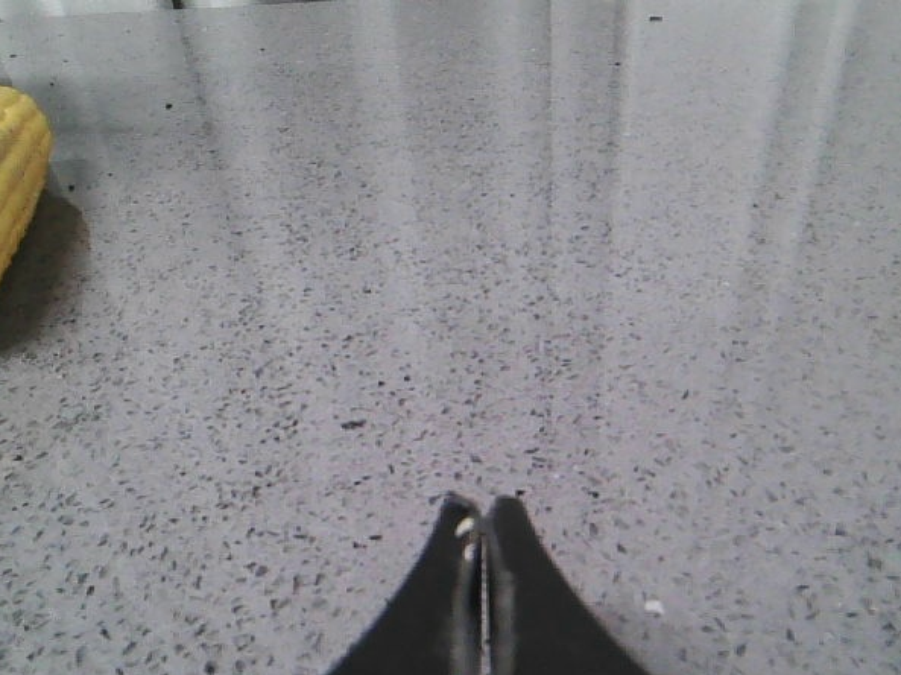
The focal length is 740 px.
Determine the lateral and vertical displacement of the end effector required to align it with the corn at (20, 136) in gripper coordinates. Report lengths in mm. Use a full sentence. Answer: The sideways and vertical offset from the gripper's axis to the corn at (20, 136) is 169 millimetres to the left and 47 millimetres up.
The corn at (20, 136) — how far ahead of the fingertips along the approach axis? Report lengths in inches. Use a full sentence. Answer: To be level with the corn at (20, 136), the gripper must still advance 7.6 inches.
